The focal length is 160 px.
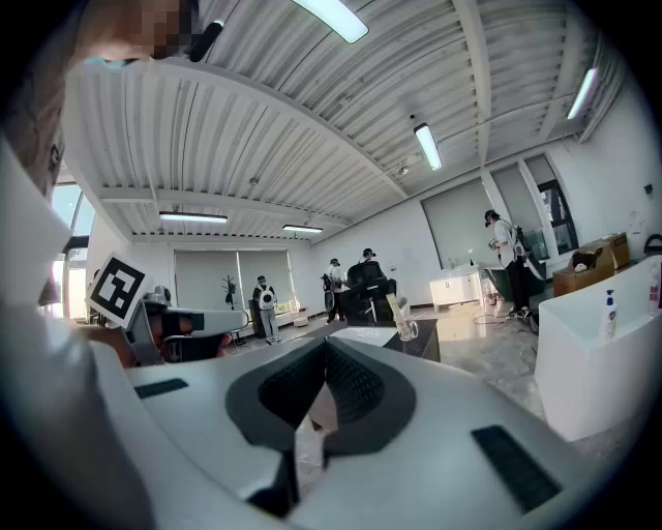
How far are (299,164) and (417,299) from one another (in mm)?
3867

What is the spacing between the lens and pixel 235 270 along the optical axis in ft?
13.018

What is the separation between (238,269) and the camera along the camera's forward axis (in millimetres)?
4021

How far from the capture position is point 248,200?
8.664 ft

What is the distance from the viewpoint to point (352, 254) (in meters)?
4.796

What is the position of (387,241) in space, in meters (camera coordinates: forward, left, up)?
(4.069, -1.501, 0.565)

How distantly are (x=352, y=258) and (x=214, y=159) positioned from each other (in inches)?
161.26

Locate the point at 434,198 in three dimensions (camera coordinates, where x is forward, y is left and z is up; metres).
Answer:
(3.229, -2.494, 1.558)

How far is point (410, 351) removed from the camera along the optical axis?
523mm

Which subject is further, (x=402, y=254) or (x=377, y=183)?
(x=402, y=254)

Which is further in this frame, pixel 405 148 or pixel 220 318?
pixel 405 148

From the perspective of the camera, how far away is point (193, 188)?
6.173ft

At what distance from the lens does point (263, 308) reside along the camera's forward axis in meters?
3.192

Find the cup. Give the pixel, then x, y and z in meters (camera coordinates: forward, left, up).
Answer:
(405, 328), at (0.639, -0.336, -0.299)

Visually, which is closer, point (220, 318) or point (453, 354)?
point (220, 318)

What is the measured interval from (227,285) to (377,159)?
4475 millimetres

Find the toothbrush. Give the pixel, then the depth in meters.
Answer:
(395,310), 0.680 meters

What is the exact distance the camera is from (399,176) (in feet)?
9.387

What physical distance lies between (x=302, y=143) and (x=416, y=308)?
4.083 metres
